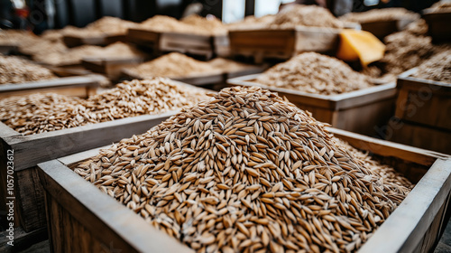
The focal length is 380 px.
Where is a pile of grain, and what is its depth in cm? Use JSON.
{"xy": [183, 66], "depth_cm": 138.7}
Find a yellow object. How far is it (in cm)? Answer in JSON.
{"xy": [360, 47], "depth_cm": 127.0}
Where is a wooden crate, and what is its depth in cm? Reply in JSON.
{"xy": [341, 105], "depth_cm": 86.6}
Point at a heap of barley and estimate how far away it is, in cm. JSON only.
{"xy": [315, 75], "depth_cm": 98.0}
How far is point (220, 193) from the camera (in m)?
0.507
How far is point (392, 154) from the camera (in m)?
0.693
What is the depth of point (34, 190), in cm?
62.8
